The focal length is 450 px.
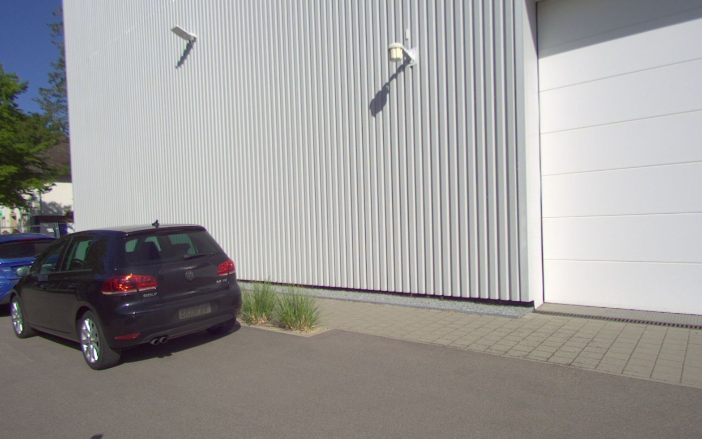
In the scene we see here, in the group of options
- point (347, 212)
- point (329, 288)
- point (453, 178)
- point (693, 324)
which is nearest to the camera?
point (693, 324)

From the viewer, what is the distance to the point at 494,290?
656 centimetres

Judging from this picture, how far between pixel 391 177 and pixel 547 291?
2970 mm

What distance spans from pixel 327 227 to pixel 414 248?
74.8 inches

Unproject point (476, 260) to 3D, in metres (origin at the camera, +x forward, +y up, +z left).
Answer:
(6.71, -0.59, -1.86)

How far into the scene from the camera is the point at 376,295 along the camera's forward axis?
7.73 m

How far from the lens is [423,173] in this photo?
726 centimetres

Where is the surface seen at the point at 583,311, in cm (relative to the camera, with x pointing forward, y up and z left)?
(648, -127, -329)

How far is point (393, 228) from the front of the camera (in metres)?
7.62

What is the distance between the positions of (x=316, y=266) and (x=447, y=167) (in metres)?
3.20

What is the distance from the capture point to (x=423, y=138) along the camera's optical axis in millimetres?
7260

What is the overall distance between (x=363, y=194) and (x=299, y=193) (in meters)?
1.61

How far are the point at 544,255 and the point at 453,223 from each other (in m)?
1.38

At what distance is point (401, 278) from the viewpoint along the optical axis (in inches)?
296

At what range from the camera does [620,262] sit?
20.4ft

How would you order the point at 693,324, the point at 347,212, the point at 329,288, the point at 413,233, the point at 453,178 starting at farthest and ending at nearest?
the point at 329,288
the point at 347,212
the point at 413,233
the point at 453,178
the point at 693,324

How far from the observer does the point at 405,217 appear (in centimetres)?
748

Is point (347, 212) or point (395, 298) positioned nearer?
point (395, 298)

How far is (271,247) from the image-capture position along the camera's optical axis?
31.2 feet

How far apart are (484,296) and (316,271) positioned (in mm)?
3347

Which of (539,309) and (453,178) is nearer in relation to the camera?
(539,309)

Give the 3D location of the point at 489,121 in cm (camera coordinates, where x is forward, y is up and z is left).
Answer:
(660, 137, -199)

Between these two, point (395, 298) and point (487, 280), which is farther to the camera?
point (395, 298)
